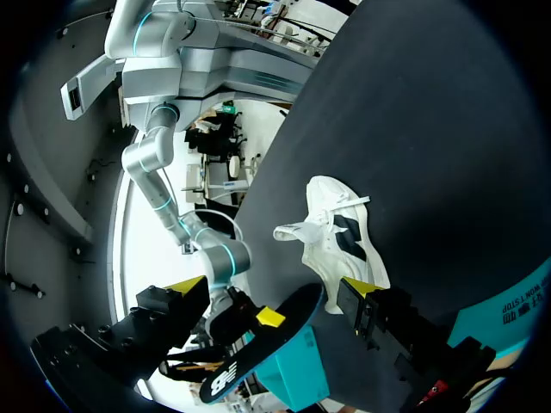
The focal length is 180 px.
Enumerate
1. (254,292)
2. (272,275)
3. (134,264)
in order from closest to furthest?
1. (272,275)
2. (254,292)
3. (134,264)

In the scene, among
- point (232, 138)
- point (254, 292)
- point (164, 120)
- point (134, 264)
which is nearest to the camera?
point (164, 120)

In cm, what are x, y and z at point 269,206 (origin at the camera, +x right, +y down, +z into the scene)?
(-2.0, -1.6, 71.9)

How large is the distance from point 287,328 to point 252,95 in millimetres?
945

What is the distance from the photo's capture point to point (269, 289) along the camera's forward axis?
74.3cm

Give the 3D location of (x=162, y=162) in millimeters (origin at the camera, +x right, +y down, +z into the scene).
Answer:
(-357, -156, 489)

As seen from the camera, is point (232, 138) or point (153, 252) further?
point (232, 138)

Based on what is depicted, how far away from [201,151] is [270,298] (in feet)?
9.926

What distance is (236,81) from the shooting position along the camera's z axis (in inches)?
24.26

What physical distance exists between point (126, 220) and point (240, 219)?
319.7cm

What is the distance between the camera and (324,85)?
0.390 meters

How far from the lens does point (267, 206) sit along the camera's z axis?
73.2 centimetres

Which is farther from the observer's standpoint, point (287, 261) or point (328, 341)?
point (287, 261)

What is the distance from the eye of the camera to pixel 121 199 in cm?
257.4

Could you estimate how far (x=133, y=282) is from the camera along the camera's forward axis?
7.696ft

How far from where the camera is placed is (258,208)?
815 mm

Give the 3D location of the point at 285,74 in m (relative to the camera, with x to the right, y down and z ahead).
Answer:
(0.051, -0.616, 0.651)

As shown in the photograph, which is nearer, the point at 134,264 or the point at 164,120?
the point at 164,120

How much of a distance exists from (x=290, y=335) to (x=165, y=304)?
0.196 m

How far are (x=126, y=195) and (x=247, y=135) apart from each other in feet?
8.871

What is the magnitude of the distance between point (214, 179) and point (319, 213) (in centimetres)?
372.6

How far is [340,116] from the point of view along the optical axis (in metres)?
0.359

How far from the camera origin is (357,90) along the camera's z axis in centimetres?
30.1
